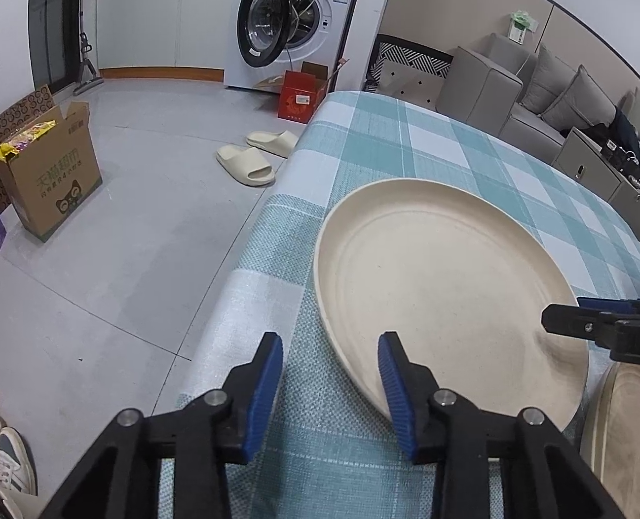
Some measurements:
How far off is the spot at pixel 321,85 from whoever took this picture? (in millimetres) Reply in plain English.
The camera is separated from the spot at pixel 321,85 by 1227 mm.
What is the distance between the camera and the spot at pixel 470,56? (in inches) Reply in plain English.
The z-distance from the camera to the spot at pixel 470,56 is 47.0 in.
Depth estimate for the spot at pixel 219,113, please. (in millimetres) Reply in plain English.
The camera is separated from the spot at pixel 219,113 by 1253 mm.
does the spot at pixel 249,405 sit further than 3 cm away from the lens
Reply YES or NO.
YES
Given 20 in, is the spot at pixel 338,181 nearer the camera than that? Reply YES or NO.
YES
